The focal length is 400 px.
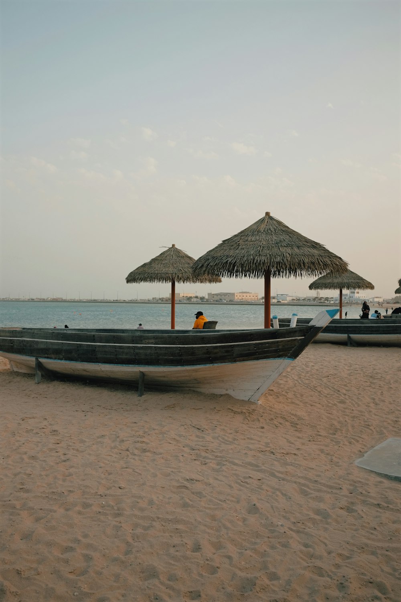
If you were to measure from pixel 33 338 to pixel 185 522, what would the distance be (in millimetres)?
6731

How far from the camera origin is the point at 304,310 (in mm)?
77250

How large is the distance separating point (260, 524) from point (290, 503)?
0.43 metres

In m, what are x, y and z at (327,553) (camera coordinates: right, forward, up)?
(0.83, 2.65, -1.66)

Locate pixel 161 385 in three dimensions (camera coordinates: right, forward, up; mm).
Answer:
(-628, 6523, -1369)

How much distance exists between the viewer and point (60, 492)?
3352 millimetres

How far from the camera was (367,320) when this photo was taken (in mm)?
13484

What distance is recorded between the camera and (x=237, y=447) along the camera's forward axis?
450cm

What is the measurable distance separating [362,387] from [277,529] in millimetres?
5111

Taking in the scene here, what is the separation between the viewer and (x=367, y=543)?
9.03 feet

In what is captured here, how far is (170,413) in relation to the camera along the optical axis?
5.66m

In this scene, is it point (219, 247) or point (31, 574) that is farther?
point (219, 247)

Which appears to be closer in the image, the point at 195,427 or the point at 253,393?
the point at 195,427

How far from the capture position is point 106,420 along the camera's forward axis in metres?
5.39

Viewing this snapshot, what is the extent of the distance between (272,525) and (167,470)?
4.01 ft

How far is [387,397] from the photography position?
673 centimetres

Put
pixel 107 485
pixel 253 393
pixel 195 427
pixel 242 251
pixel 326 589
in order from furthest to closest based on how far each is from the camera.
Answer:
1. pixel 242 251
2. pixel 253 393
3. pixel 195 427
4. pixel 107 485
5. pixel 326 589

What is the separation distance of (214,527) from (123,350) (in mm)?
3849

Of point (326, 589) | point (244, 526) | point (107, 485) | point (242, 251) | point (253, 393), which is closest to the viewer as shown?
point (326, 589)

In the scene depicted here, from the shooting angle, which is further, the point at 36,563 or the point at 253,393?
the point at 253,393

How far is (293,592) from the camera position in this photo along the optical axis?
2.31 meters

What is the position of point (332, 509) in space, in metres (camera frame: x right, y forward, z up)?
(1.05, 3.20, -1.66)

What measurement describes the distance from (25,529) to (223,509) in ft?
4.75
